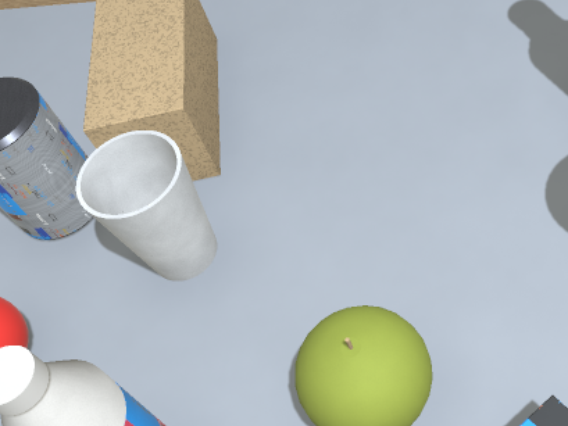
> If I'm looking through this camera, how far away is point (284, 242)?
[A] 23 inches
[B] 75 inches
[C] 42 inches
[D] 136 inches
[A]
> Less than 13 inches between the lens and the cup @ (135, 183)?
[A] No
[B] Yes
[A]
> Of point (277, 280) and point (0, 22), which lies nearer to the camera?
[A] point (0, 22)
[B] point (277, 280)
[B]
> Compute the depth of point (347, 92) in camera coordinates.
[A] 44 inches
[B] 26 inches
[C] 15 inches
[B]
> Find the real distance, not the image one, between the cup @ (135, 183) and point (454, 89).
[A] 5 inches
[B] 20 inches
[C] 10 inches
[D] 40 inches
[C]
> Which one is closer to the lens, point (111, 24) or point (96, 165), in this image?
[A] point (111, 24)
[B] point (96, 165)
[B]
